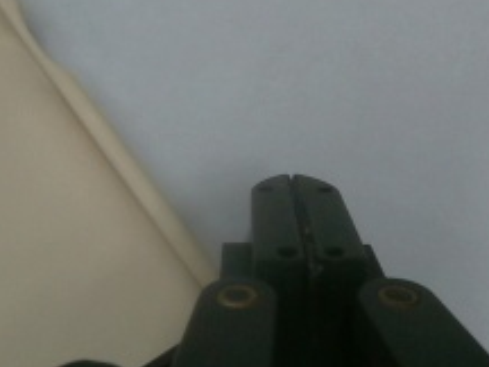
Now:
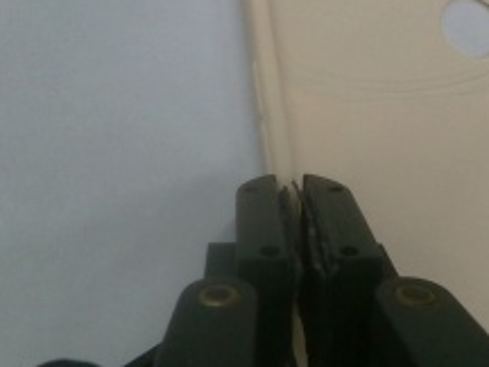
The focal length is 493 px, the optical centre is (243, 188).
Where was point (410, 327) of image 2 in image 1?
on the gripper
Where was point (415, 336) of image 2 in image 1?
on the gripper
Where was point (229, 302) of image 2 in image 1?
on the gripper
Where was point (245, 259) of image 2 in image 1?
on the gripper
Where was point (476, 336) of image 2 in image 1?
on the gripper
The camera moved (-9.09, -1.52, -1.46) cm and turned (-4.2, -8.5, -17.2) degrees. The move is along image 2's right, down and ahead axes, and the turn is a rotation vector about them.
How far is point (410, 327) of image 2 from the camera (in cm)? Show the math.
Match in image 1: it moves with the camera, so can't triangulate
Depth ~ 6.2 cm
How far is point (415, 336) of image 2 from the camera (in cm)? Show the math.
Match in image 1: it moves with the camera, so can't triangulate
Depth ~ 6.1 cm
